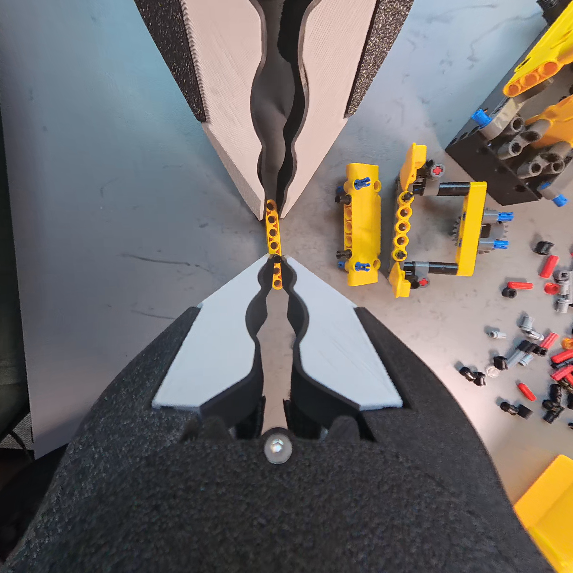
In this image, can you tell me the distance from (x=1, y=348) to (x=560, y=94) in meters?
0.370

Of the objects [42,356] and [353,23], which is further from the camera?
[42,356]

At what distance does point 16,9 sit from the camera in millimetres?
132

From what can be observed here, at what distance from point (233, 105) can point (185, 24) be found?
0.026m

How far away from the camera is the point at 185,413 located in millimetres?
61

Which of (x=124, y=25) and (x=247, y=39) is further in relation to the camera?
(x=124, y=25)

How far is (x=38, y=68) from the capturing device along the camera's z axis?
5.44 inches

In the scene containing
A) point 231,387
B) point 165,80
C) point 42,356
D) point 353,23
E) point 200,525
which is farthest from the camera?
point 42,356

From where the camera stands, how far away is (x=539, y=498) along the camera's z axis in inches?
8.12

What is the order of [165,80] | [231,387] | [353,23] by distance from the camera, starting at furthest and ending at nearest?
[165,80] → [353,23] → [231,387]

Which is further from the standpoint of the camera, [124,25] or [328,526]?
[124,25]

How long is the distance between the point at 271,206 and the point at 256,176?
34 millimetres

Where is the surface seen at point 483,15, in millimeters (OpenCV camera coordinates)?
(118, -163, 154)

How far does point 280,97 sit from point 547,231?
0.663 ft

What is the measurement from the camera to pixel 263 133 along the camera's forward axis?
155 millimetres

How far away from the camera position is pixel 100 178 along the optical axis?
0.151 metres

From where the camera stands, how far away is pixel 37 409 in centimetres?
17.4

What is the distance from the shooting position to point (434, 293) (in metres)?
0.183

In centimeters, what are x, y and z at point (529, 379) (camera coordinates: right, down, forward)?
(18.5, 7.0, 20.2)

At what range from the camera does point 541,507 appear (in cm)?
20.1

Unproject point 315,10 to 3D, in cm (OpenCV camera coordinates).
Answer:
(0.9, -9.2, 8.3)

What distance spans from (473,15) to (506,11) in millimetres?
21

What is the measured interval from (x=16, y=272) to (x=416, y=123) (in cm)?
27.5
